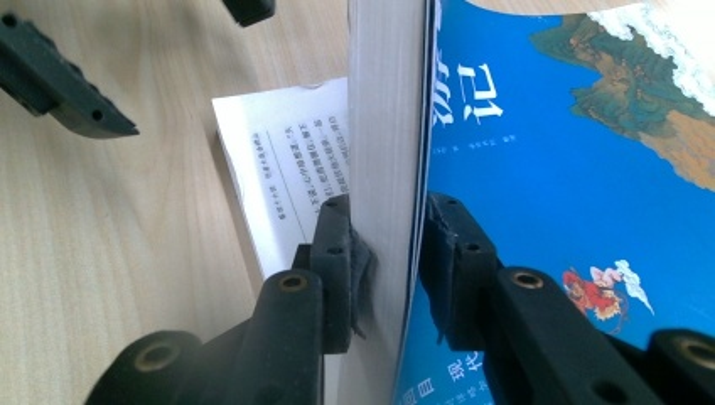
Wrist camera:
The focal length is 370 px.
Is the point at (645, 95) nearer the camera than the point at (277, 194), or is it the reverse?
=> the point at (277, 194)
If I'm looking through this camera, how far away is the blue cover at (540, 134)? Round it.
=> 20 centimetres
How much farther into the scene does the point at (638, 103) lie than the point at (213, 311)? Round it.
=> 9 centimetres
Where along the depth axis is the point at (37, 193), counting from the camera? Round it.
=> 14 centimetres
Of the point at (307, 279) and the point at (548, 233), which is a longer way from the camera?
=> the point at (548, 233)
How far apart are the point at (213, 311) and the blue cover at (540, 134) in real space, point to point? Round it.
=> 19 centimetres
